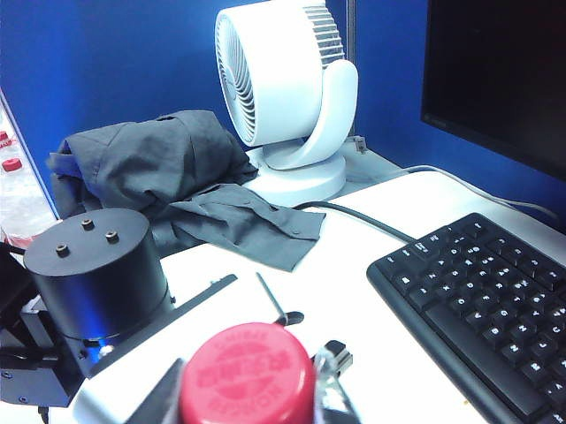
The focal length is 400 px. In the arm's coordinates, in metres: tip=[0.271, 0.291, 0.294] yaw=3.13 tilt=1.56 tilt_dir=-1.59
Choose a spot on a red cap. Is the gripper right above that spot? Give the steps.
Red cap: at (248, 374)
Going straight down, the gripper lands at: (250, 366)
Gap right in the picture ≈ 0.001 m
Gap up in the picture ≈ -0.008 m
Picture right, in the arm's axes = (cos(yaw), sin(yaw)) = (cos(3.13), sin(3.13)) = (-1.000, 0.012)
Picture up, in the arm's axes = (-sin(yaw), cos(yaw)) = (-0.012, -1.000)
Move = gap right × picture right + gap up × picture up = 0.001 × (-1.000, 0.012) + (-0.008) × (-0.012, -1.000) = (-0.001, 0.008) m
Goal = tip + move = (0.271, 0.291) + (-0.001, 0.008) = (0.270, 0.299) m
Length of the move = √((-0.001)² + 0.008²) = 0.008 m
Lined up (within 0.02 m)? 0.008 < 0.02, so yes
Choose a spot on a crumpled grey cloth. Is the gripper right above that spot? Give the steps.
Crumpled grey cloth: at (167, 177)
Going straight down, the gripper lands at: (250, 366)
Gap right in the picture ≈ -0.159 m
Gap up in the picture ≈ 0.386 m
Picture right, in the arm's axes = (cos(yaw), sin(yaw)) = (cos(3.13), sin(3.13)) = (-1.000, 0.012)
Picture up, in the arm's axes = (-sin(yaw), cos(yaw)) = (-0.012, -1.000)
Move = gap right × picture right + gap up × picture up = -0.159 × (-1.000, 0.012) + 0.386 × (-0.012, -1.000) = (0.154, -0.388) m
Goal = tip + move = (0.271, 0.291) + (0.154, -0.388) = (0.425, -0.097) m
Length of the move = √(0.154² + (-0.388)²) = 0.417 m
Lined up (within 0.02 m)? 0.417 ≥ 0.02, so no
